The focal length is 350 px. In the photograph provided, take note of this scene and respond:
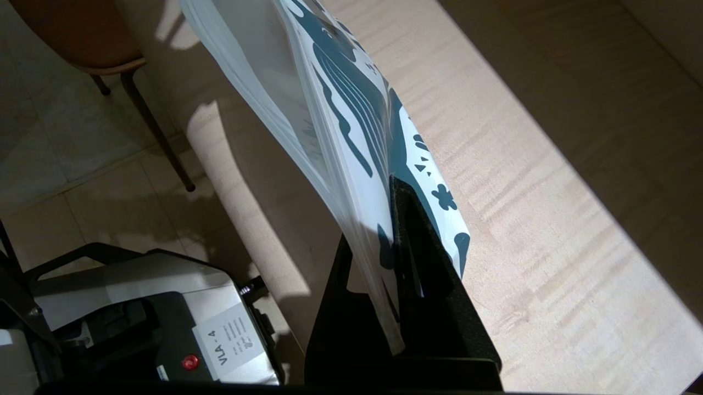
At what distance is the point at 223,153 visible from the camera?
22.2 centimetres

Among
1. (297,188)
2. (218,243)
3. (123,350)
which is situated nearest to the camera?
(297,188)

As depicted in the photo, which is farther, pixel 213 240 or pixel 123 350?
pixel 213 240

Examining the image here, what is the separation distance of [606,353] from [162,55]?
338 mm

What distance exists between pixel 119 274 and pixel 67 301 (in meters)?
0.093

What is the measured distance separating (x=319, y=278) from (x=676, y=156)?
270 mm

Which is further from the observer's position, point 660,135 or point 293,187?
point 660,135

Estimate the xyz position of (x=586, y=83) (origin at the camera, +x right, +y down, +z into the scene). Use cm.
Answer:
(17.8, -8.6, 26.5)

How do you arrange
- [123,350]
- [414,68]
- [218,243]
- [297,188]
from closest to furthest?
[297,188] → [414,68] → [123,350] → [218,243]

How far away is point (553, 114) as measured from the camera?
252 mm

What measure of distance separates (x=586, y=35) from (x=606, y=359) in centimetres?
24.2

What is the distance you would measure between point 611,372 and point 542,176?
0.121 meters

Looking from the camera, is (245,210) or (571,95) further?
(571,95)

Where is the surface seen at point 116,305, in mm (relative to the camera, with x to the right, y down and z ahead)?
(-437, 201, 647)

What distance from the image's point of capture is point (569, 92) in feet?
0.853

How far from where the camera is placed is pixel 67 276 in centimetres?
66.1

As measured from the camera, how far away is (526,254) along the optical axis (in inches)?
8.47

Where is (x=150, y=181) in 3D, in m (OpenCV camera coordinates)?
(-0.570, -0.044, 0.992)

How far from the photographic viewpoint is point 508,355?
195 mm

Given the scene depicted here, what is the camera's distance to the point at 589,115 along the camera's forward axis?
255mm

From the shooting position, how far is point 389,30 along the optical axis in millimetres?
259

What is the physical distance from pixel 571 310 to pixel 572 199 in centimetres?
7.2

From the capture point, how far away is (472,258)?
210 mm
